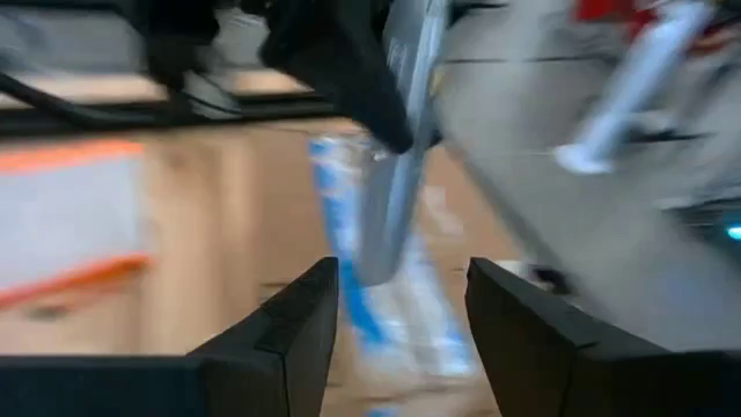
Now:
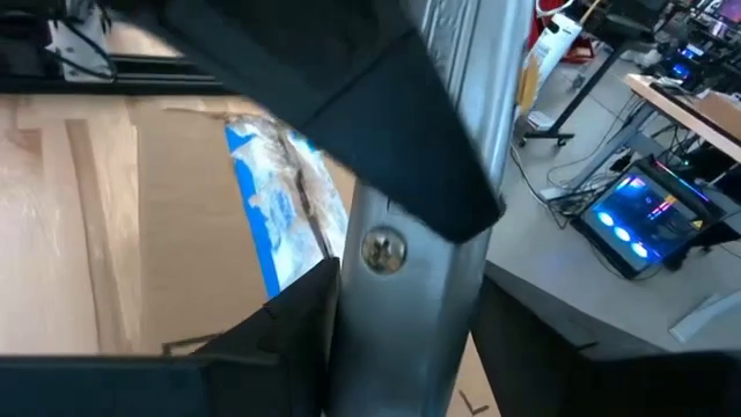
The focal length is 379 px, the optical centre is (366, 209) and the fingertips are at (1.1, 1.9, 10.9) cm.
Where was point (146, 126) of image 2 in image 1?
[262, 142]
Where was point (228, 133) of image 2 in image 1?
[310, 144]
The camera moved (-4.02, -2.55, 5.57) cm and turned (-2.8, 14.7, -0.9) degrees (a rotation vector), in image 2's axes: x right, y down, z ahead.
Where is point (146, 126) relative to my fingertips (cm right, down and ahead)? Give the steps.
Same point in image 1: (262, 142)
Lens distortion: small
With the camera's turn undone = (262, 142) rotated by (2.8, -14.7, 0.9) degrees = (146, 111)
Parallax in y = 111 - 126 = -15 px
Pixels from centre = 111 - 209 = -98 px
Depth = (focal length * move down - pixels from centre * move ahead) / parallax = (379 * (-2.55) - (-98) * 5.57) / (-15) = (-966.45 - (-545.86)) / (-15) = -420.59 / (-15) = 28.0 cm
Right of the camera ≈ -16.5 cm
Down from the camera ≈ -6.1 cm
Offset = (right, down, depth) - fingertips = (-16.5, -6.1, 28.0) - (1.1, 1.9, 10.9) = (-17.6, -8.0, 17.1) cm
Between the fingers? no
